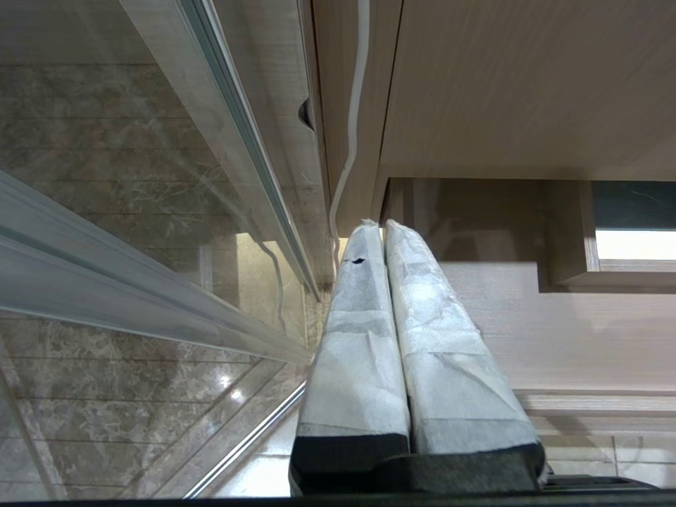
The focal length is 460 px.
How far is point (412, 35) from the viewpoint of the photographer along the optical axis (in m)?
0.275

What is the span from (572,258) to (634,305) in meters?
0.173

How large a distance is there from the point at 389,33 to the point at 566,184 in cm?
40.1

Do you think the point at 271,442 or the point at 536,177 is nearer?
the point at 536,177

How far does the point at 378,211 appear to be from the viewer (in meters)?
0.580

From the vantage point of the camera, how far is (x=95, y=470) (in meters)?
0.728

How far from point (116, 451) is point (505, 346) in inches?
24.93

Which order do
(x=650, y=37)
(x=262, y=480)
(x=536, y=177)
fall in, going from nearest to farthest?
1. (x=650, y=37)
2. (x=536, y=177)
3. (x=262, y=480)

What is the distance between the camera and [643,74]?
31.1cm

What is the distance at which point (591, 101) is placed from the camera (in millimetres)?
344

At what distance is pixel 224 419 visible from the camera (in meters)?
0.755

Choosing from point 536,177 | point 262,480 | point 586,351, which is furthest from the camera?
point 262,480

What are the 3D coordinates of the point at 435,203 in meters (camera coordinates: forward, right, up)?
(0.673, 0.142, 0.074)

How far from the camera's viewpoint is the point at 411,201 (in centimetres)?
66.0

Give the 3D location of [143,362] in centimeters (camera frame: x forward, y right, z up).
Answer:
(76.9, -33.1, -18.5)

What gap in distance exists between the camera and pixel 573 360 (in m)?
0.633

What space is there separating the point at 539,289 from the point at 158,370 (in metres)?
0.620

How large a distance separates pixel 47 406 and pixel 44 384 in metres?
0.036

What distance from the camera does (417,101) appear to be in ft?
1.143

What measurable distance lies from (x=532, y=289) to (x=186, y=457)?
602mm

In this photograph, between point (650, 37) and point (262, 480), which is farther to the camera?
point (262, 480)

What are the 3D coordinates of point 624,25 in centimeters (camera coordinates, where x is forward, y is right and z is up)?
(26.5, 16.7, 13.3)

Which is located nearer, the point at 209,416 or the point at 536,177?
the point at 536,177
